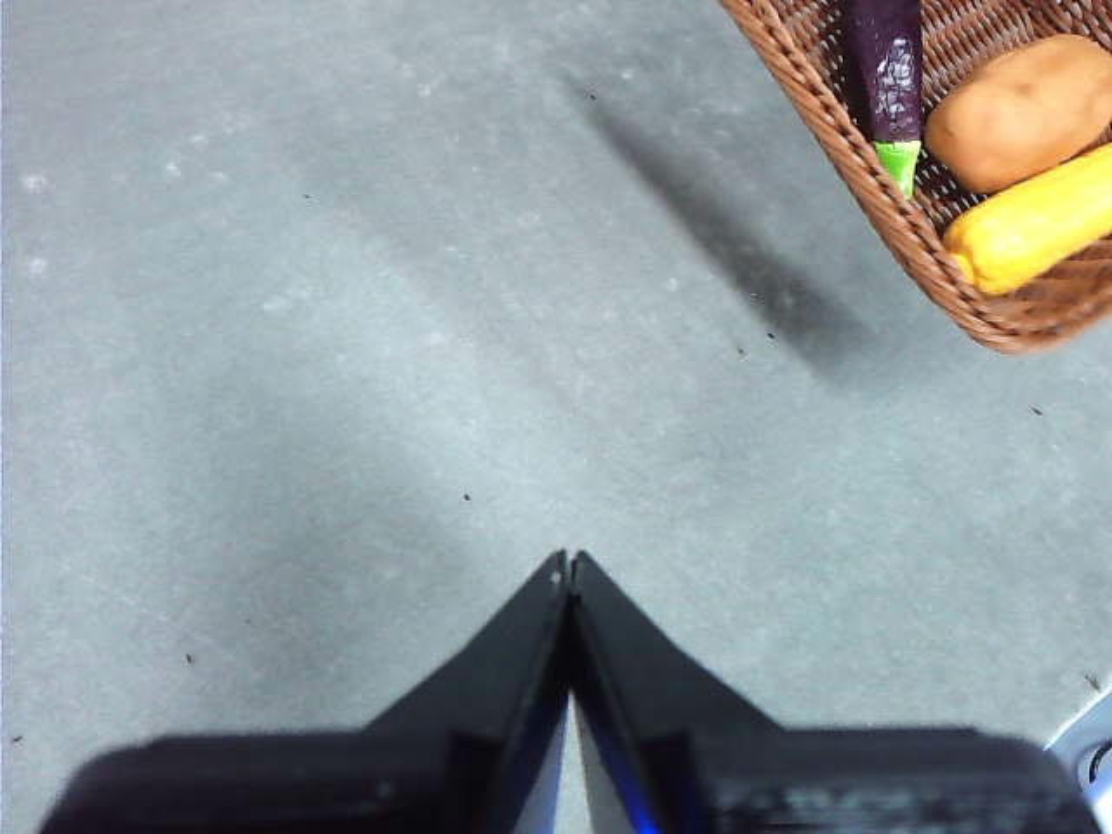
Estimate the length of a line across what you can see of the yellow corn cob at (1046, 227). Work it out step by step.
True span ≈ 3.8 cm
Endpoints: (1021, 183), (1064, 257)
Span in pixels = √((1064 − 1021)² + (257 − 183)²) = 86 px
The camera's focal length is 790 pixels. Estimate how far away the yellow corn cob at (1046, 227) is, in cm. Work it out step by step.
Distance = focal length × true span ÷ span in pixels = 790 × 3.8 ÷ 86 = 34.9 cm
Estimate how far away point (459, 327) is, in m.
0.474
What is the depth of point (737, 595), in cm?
40.3
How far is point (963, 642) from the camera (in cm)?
40.2
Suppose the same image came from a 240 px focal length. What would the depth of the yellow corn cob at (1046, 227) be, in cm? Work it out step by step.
Distance = focal length × true span ÷ span in pixels = 240 × 3.8 ÷ 86 = 10.6 cm
